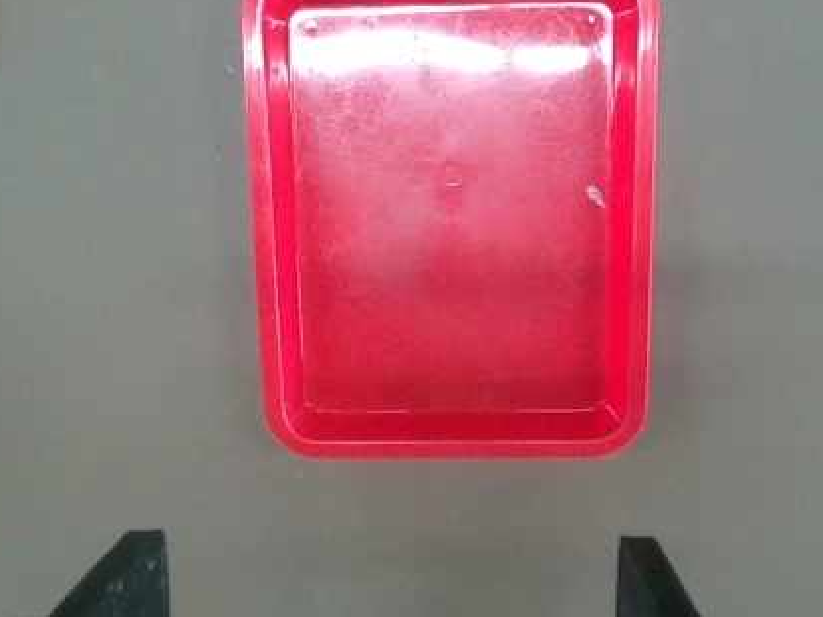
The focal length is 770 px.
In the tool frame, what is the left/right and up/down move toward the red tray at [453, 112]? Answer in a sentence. To center the red tray at [453, 112] on the tool axis, the gripper moves 16 mm to the right and 128 mm up.
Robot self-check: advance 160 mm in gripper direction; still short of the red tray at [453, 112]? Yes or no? yes
